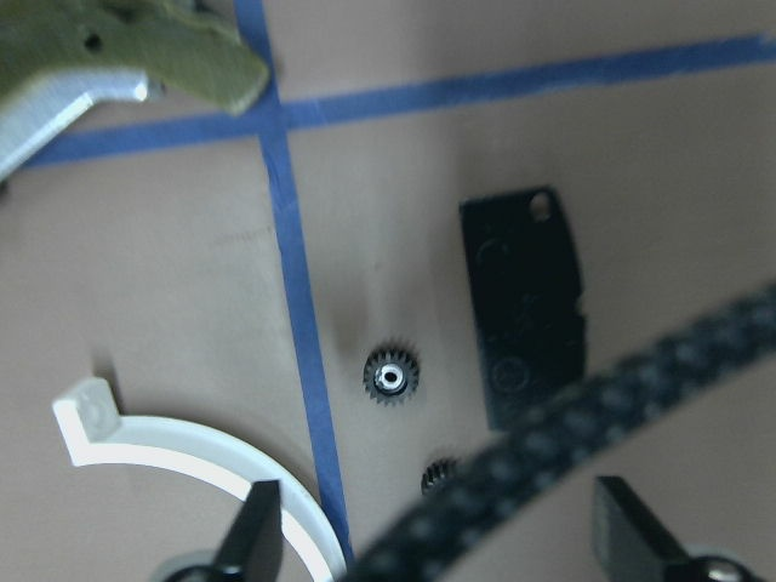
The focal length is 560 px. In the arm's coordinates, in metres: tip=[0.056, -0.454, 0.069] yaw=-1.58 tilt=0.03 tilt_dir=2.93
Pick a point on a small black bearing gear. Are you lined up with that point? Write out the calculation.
Small black bearing gear: pixel (392, 370)
Where the gripper would land: (434, 494)
Error right in the image ≈ -0.012 m
Error up in the image ≈ 0.020 m
Image right, in the arm's axes = (cos(yaw), sin(yaw)) = (cos(-1.58), sin(-1.58)) = (-0.009, -1.000)
Image up, in the arm's axes = (-sin(yaw), cos(yaw)) = (1.000, -0.009)
Move = error right × image right + error up × image up = -0.012 × (-0.009, -1.000) + 0.020 × (1.000, -0.009) = (0.020, 0.012) m
New position = tip + move = (0.056, -0.454) + (0.020, 0.012) = (0.076, -0.442) m
Distance to move = √(0.020² + 0.012²) = 0.023 m
Lined up (within 0.02 m)? 0.023 ≥ 0.02, so no
